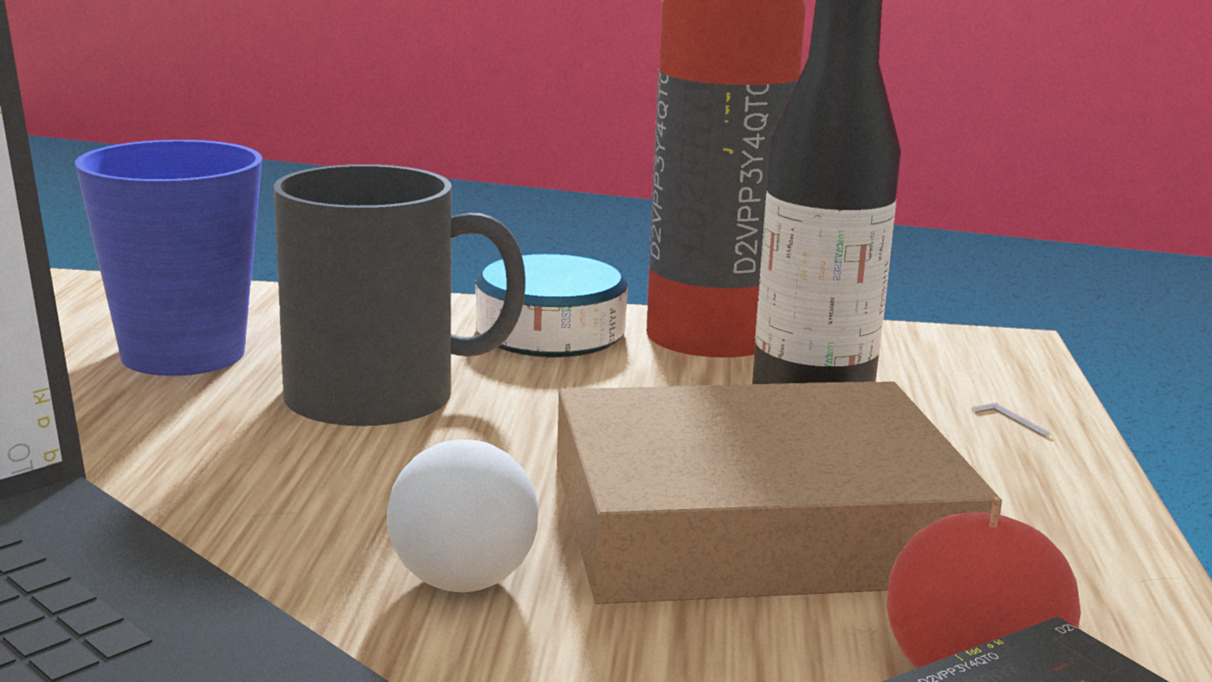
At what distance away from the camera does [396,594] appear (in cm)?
54.1

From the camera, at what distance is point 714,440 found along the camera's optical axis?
1.935 ft

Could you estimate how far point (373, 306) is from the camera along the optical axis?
0.666 m

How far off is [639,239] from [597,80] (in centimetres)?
57.0

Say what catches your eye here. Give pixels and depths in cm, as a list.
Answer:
- ball (462,516): 51.3 cm
- cup (174,249): 70.5 cm

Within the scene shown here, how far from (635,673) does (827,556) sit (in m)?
0.095

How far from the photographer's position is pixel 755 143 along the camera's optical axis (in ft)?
2.467

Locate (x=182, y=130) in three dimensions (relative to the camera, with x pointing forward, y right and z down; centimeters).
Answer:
(436.6, -128.6, -64.0)

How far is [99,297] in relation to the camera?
2.782 feet

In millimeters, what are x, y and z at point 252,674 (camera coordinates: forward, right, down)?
(466, -115, 108)

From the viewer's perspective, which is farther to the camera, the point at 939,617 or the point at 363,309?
the point at 363,309

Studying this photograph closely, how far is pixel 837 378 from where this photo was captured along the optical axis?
2.212ft

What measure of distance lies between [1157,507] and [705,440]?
0.210 meters

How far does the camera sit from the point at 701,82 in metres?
0.743

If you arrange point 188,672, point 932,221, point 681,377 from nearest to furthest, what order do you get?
point 188,672 → point 681,377 → point 932,221

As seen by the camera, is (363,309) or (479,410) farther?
(479,410)

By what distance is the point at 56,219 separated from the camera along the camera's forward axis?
143.05 inches

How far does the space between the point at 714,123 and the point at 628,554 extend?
0.957ft
